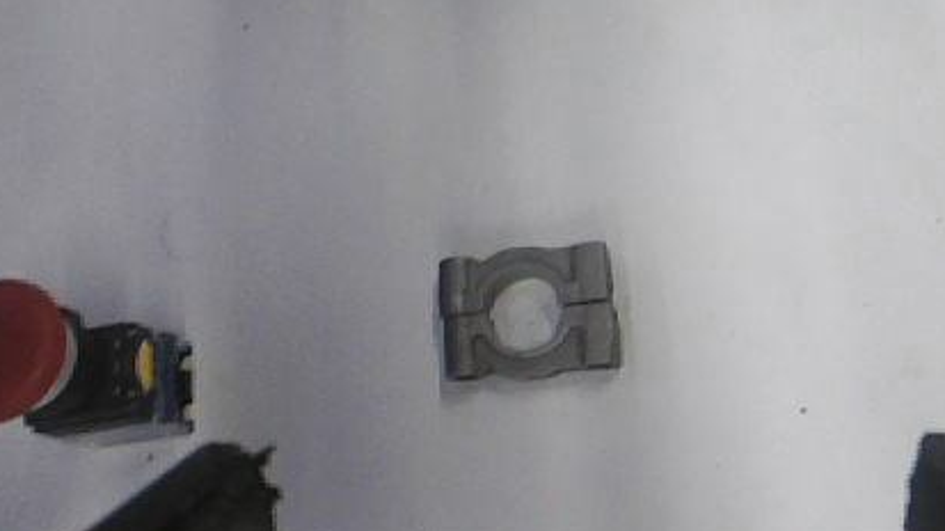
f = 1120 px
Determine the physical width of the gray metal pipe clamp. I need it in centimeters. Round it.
5
